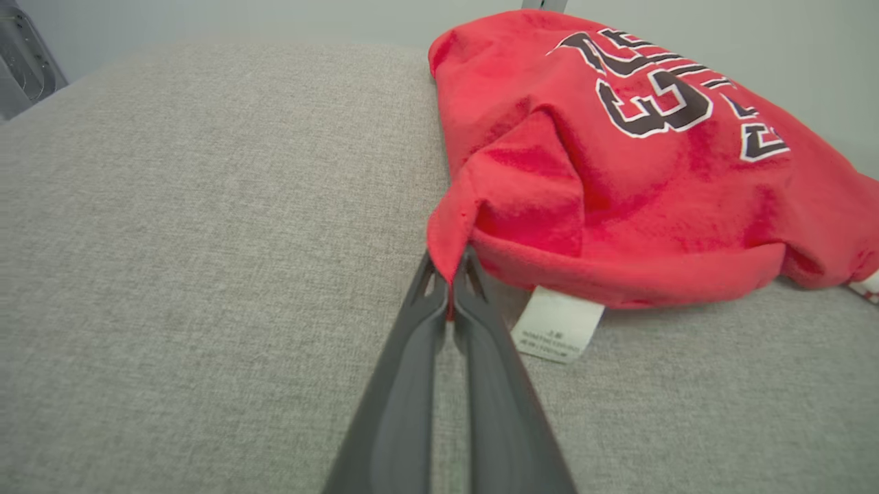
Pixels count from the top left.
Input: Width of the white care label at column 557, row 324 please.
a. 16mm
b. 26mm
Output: b.
